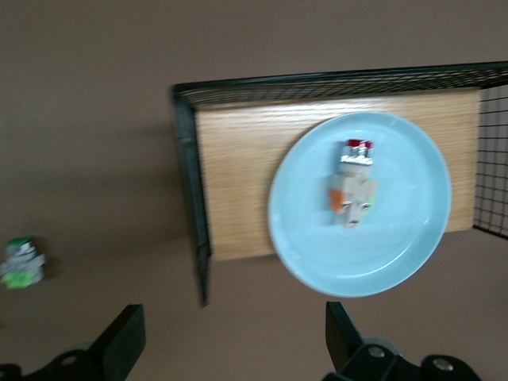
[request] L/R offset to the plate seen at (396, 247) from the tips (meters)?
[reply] Just about 0.163 metres to the right.
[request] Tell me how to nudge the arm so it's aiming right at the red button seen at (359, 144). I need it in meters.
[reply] 0.111 metres to the right and 0.099 metres up, then it's aligned.
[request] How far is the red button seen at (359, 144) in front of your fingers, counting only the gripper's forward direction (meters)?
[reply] Around 0.148 metres forward.
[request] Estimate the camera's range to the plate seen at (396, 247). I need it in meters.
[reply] 0.335 metres or so.
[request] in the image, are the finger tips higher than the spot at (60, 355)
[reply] Yes.
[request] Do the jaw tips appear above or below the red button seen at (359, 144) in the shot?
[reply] The jaw tips appear below the red button seen at (359, 144) in the shot.
